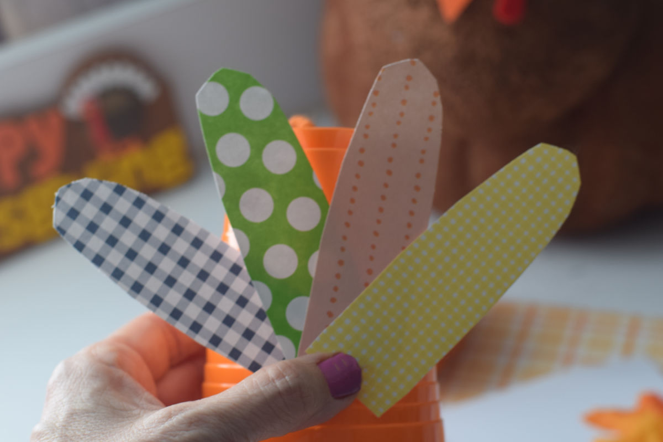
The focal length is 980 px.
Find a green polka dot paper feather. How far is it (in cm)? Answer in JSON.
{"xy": [264, 194], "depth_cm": 31.2}
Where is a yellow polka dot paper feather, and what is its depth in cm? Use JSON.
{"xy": [452, 275], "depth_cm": 30.8}
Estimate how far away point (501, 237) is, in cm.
30.7
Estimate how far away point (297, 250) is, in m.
0.32
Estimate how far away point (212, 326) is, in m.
0.31
